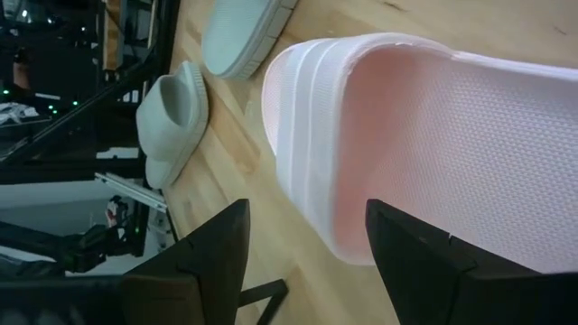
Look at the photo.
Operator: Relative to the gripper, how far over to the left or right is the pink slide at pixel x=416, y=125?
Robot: 5.3 centimetres to the right
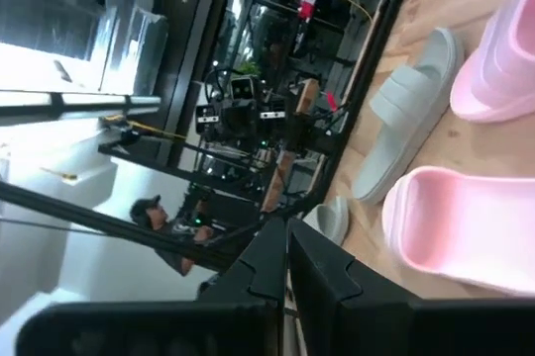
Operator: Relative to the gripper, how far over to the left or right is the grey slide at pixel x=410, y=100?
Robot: 17.0 centimetres to the right
